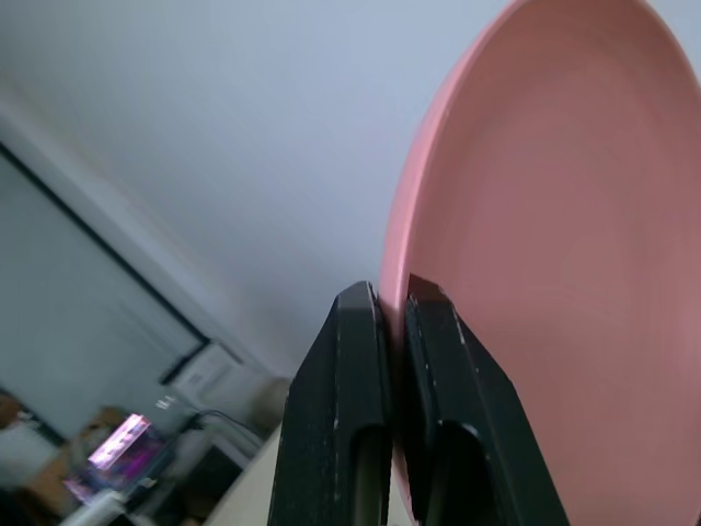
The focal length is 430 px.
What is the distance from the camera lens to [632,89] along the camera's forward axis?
0.502 ft

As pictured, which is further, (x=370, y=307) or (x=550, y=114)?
(x=550, y=114)

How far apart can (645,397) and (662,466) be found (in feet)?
0.079

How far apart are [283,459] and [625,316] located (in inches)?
6.41

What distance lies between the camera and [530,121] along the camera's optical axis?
0.437 feet

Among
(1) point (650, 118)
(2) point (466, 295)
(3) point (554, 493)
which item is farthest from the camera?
(1) point (650, 118)

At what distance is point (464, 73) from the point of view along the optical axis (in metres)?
0.086

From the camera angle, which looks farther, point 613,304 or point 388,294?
point 613,304

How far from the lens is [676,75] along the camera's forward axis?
5.99 inches

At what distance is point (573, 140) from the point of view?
0.486 feet

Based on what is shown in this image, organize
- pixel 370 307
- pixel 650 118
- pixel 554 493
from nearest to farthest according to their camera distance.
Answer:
pixel 554 493 < pixel 370 307 < pixel 650 118

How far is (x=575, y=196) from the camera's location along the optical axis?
0.500ft

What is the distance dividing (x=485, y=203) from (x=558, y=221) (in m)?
0.040

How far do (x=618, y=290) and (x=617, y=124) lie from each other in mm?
63

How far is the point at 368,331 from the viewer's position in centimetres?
7.3

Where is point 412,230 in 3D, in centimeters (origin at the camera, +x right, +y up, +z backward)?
(1.3, 0.6, -8.1)

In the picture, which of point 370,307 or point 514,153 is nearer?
point 370,307

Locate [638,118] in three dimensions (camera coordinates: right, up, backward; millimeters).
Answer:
(110, 54, -160)

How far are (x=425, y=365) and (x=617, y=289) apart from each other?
0.138 m

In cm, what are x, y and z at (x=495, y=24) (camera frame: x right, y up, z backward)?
(3.2, 5.1, -9.1)

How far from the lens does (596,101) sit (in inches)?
5.85

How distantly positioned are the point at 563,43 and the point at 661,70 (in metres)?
0.051

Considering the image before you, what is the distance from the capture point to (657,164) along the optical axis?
0.558 feet
